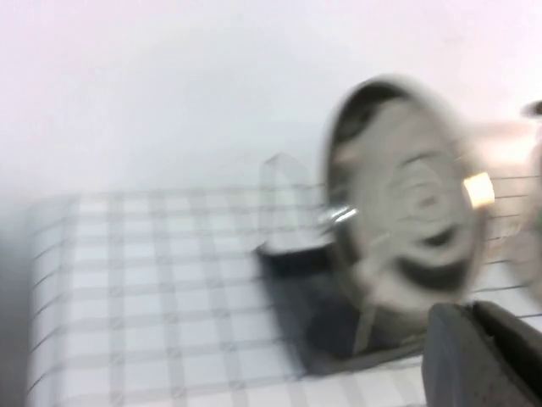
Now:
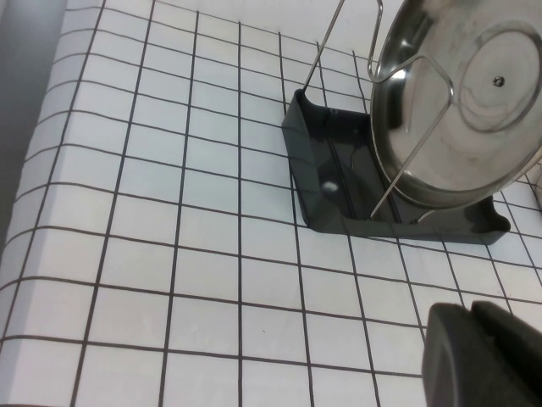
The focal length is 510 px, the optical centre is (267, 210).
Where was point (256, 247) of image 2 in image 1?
out of view
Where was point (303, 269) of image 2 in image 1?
out of view
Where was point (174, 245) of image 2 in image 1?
out of view
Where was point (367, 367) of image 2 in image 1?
out of view
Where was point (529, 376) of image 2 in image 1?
on the gripper
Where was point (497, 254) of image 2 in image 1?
hidden
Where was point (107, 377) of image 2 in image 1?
out of view
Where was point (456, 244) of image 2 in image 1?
hidden
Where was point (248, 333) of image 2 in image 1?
out of view
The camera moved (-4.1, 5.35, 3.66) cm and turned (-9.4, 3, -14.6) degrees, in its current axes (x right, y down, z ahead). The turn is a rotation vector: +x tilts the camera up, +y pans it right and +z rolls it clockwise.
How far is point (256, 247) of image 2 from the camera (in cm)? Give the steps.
Same point in image 1: out of view, so can't triangulate
Depth ≈ 38.3 cm
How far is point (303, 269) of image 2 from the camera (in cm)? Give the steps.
Same point in image 1: out of view, so can't triangulate
Depth ≈ 38.3 cm
